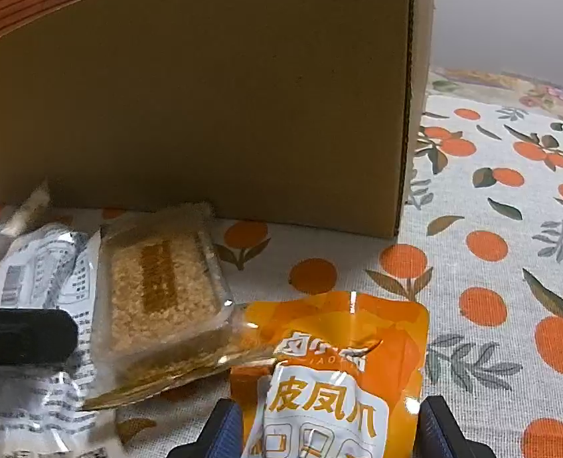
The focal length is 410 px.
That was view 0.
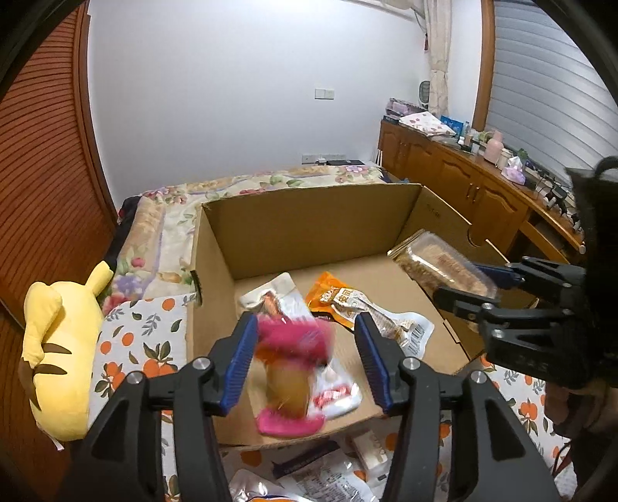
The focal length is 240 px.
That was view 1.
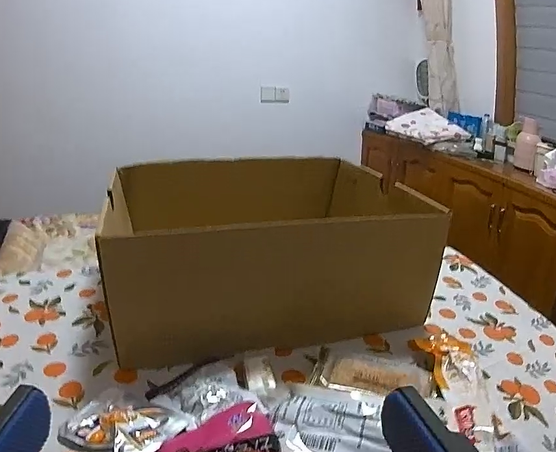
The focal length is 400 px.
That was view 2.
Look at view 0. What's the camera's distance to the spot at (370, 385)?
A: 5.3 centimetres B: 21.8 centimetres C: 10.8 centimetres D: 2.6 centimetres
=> C: 10.8 centimetres
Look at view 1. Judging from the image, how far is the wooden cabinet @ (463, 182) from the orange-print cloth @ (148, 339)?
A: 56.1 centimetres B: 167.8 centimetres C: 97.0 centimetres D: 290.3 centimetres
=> B: 167.8 centimetres
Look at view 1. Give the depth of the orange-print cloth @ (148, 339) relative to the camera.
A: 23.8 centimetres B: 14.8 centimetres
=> A: 23.8 centimetres
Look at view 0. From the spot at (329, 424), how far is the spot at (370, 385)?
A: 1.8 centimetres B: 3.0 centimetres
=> A: 1.8 centimetres
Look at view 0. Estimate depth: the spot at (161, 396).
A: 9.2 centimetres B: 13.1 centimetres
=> B: 13.1 centimetres
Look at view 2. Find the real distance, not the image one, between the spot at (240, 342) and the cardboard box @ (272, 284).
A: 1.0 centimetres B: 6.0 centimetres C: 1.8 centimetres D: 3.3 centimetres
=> B: 6.0 centimetres
